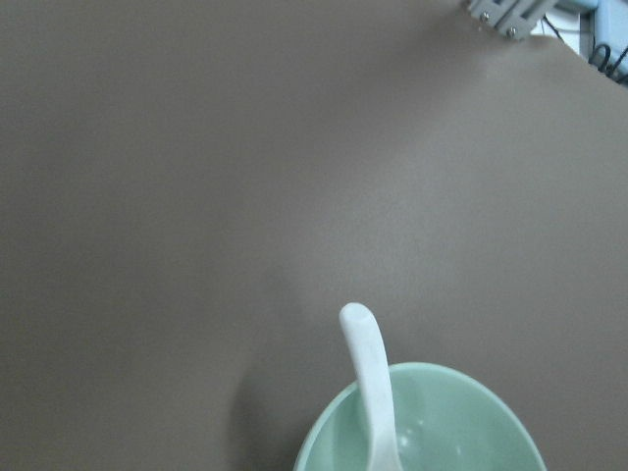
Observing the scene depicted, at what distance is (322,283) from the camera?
1.010 feet

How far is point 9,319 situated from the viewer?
26.3 cm

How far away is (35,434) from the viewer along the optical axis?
244 millimetres

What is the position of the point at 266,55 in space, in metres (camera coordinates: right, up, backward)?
(-0.040, 0.153, -0.381)

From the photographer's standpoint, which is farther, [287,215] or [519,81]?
[519,81]

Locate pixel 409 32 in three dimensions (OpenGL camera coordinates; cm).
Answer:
(8.9, 19.2, -42.6)

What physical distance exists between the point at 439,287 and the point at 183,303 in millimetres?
174

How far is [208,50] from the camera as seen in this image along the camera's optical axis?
37.0 cm

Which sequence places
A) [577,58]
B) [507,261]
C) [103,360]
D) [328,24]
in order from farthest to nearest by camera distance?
[577,58] → [328,24] → [507,261] → [103,360]

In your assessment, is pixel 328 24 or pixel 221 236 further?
pixel 328 24

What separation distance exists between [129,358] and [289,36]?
0.949ft

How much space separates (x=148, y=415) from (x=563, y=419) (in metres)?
0.262

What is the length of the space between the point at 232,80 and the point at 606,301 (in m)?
0.336

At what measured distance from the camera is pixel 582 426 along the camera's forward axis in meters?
0.300

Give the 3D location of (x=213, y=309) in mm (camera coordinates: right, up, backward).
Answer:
(-64, -45, -287)

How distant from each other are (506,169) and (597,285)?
0.373 feet

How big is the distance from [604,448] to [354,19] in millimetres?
392

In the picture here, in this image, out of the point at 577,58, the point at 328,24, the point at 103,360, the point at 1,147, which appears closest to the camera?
the point at 103,360

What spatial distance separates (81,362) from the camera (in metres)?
0.262

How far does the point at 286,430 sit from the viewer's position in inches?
10.47

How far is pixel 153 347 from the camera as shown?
0.272 m

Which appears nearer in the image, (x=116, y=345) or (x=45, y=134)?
(x=116, y=345)

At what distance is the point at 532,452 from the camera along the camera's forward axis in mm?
261
